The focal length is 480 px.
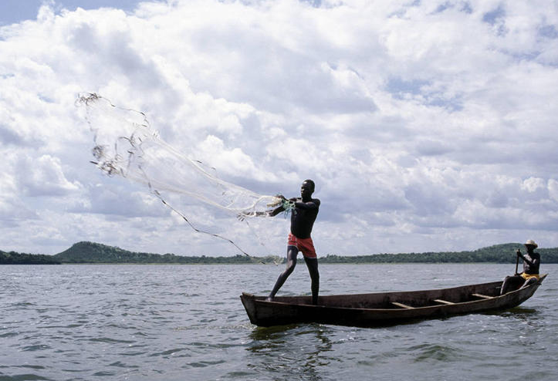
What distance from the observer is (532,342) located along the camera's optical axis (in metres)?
10.3

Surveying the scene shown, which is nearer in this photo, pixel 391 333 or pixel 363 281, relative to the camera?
pixel 391 333

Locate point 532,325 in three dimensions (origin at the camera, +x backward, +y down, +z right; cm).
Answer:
(-1245, 354, 662)

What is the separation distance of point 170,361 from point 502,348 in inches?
258

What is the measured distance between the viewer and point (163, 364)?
8.43m

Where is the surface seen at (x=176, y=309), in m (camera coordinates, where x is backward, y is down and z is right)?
(-16.58, 4.11, -3.53)

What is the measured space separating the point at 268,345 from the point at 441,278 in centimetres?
4210

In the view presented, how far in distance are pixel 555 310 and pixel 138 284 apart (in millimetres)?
28734

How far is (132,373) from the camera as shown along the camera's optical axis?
310 inches

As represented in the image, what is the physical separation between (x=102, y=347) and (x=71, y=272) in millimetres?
74734

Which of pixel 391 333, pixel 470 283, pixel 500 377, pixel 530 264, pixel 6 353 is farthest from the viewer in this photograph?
pixel 470 283

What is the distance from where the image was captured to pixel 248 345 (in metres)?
9.73

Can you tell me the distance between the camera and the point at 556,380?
747 centimetres

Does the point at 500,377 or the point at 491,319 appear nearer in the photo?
the point at 500,377

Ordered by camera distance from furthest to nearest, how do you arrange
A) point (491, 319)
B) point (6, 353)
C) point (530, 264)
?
point (530, 264)
point (491, 319)
point (6, 353)

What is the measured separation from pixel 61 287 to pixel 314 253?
27.0 m

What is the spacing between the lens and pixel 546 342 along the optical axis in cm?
1033

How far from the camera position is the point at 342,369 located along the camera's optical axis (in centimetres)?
800

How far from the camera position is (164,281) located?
130ft

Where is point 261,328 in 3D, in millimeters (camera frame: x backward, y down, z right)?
(-11398, 3292, -419)

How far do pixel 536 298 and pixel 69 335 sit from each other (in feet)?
61.3

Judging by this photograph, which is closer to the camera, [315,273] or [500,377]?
[500,377]

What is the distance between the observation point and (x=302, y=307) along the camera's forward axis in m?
11.1
